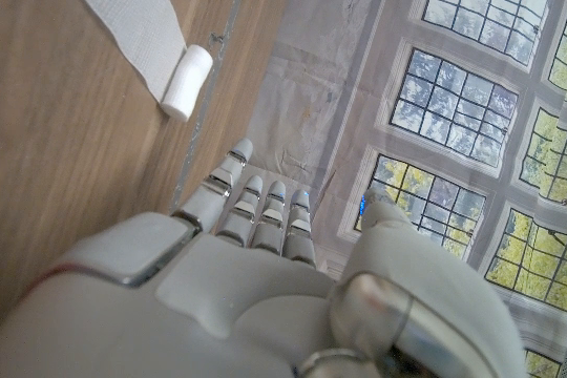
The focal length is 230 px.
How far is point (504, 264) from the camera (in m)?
0.547
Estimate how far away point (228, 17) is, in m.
0.254
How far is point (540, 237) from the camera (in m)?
0.589
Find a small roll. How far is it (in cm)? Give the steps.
Location: (193, 68)
Edges: (173, 116), (202, 48)
Span in pixels = √((202 − 173)² + (116 − 48)²) = 74 px
Actual span ≈ 5.6 cm
Distance = focal length × actual span ÷ span in pixels = 230 × 5.6 ÷ 74 = 17.4 cm
